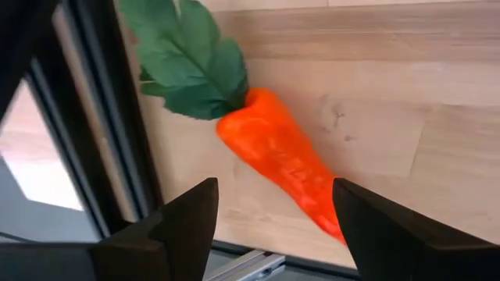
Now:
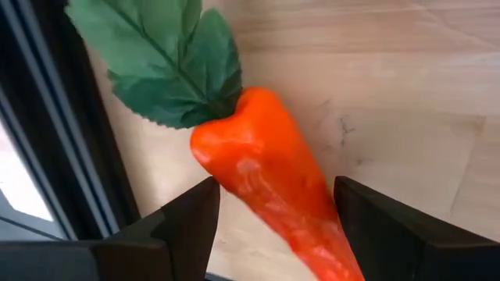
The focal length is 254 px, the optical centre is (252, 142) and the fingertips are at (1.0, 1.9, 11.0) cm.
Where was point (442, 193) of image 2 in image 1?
[404, 160]
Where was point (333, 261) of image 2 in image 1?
[325, 209]
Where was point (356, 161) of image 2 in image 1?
[345, 138]
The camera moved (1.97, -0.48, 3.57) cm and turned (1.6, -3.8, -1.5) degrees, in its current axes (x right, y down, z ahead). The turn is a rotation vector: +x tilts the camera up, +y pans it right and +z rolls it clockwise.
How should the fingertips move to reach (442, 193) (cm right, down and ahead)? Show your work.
Same point in image 1: (404, 160)
Lens distortion: small
Corrected for the turn = (404, 160) rotated by (-1.6, 3.8, 1.5) degrees = (428, 172)
Disparity in y = 172 − 193 = -21 px
Pixels from centre = 172 − 142 = 30 px
Depth = (focal length × move down − pixels from centre × move ahead) / disparity = (254 × (-0.48) − 30 × 3.57) / (-21) = (-121.92 − 107.1) / (-21) = -229.02 / (-21) = 10.9 cm
Right of the camera = (x − centre x) × depth / focal length = (442 − 252) × 10.9 / 254 = 8.2 cm
Down from the camera = (y − centre y) × depth / focal length = (193 − 142) × 10.9 / 254 = 2.2 cm
Offset = (right, down, depth) − fingertips = (8.2, 2.2, 10.9) − (1.0, 1.9, 11.0) = (7.2, 0.3, -0.1) cm
Would the fingertips close on that exact spot? no
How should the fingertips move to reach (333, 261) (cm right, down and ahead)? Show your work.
Same point in image 1: (325, 209)
Lens distortion: small
Corrected for the turn = (325, 209) rotated by (-1.6, 3.8, 1.5) degrees = (342, 220)
Disparity in y = 220 − 261 = -41 px
Pixels from centre = 220 − 142 = 78 px
Depth = (focal length × move down − pixels from centre × move ahead) / disparity = (254 × (-0.48) − 78 × 3.57) / (-41) = (-121.92 − 278.46) / (-41) = -400.38 / (-41) = 9.8 cm
Right of the camera = (x − centre x) × depth / focal length = (333 − 252) × 9.8 / 254 = 3.1 cm
Down from the camera = (y − centre y) × depth / focal length = (261 − 142) × 9.8 / 254 = 4.6 cm
Offset = (right, down, depth) − fingertips = (3.1, 4.6, 9.8) − (1.0, 1.9, 11.0) = (2.1, 2.7, -1.2) cm
Would the fingertips close on that exact spot? no
